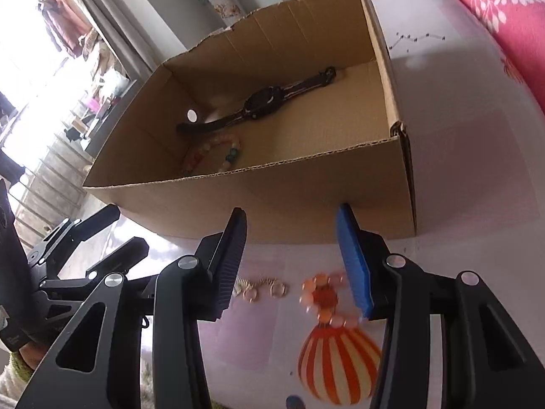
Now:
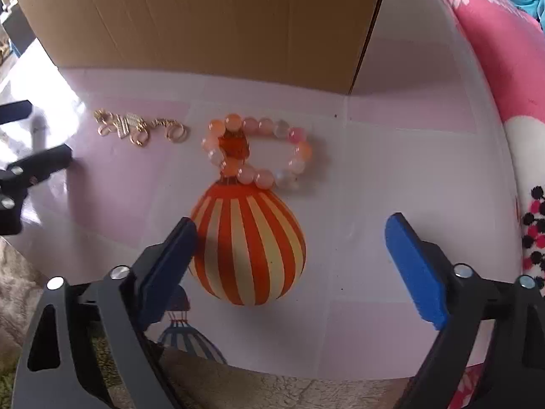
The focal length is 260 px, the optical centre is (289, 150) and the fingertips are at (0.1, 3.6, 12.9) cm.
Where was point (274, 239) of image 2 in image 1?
[364, 365]
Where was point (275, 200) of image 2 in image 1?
[362, 334]
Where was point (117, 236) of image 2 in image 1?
[247, 367]
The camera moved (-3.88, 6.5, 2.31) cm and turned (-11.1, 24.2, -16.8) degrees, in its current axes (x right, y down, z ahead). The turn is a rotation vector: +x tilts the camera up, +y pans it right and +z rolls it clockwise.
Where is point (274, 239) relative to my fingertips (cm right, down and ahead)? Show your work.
Match in image 1: (364, 365)
Lens distortion: too large to triangulate
Depth by eye ≈ 11.7 cm
Right of the camera ≈ -0.7 cm
Down from the camera ≈ 4.2 cm
Offset = (right, down, depth) − fingertips = (-0.7, 4.2, 11.7) − (0.1, 3.6, 12.9) = (-0.8, 0.6, -1.2) cm
If I closed now, would that point be between the fingertips? yes
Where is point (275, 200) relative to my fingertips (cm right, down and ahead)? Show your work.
Match in image 1: (362, 334)
Lens distortion: too large to triangulate
Depth by eye ≈ 12.7 cm
Right of the camera = (x − centre x) × depth ÷ focal length = (275 − 289) × 12.7 ÷ 260 = -0.7 cm
Down from the camera = (y − centre y) × depth ÷ focal length = (200 − 150) × 12.7 ÷ 260 = 2.4 cm
Offset = (right, down, depth) − fingertips = (-0.7, 2.4, 12.7) − (0.1, 3.6, 12.9) = (-0.8, -1.2, -0.2) cm
If I closed now, would that point be between the fingertips? maybe
